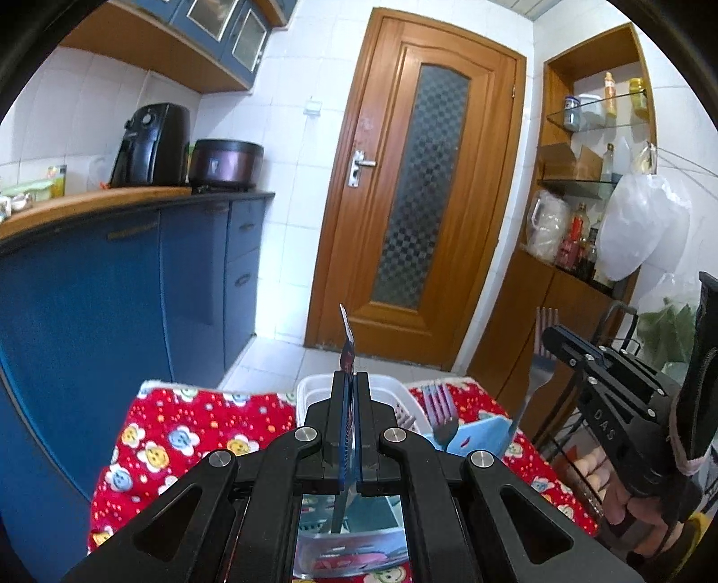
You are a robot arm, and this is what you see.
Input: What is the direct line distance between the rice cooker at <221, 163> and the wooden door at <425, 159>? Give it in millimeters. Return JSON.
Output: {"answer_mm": 892}
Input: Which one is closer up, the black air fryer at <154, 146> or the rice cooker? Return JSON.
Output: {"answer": "black air fryer"}
